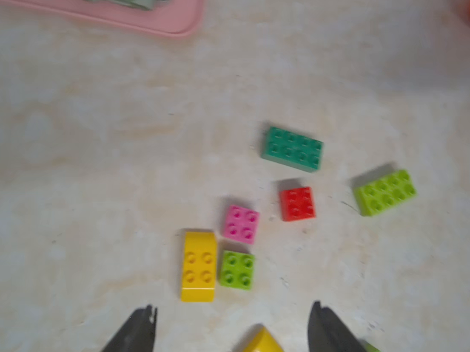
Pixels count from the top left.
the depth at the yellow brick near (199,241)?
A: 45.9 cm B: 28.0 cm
B: 28.0 cm
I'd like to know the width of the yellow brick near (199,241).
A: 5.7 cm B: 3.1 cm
B: 3.1 cm
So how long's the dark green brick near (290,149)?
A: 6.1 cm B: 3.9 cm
A: 6.1 cm
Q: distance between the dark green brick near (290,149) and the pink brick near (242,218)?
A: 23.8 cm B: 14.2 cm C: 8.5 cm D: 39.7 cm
C: 8.5 cm
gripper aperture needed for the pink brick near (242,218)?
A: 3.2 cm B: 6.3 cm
A: 3.2 cm
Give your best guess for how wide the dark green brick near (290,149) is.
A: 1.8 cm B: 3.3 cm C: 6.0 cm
B: 3.3 cm
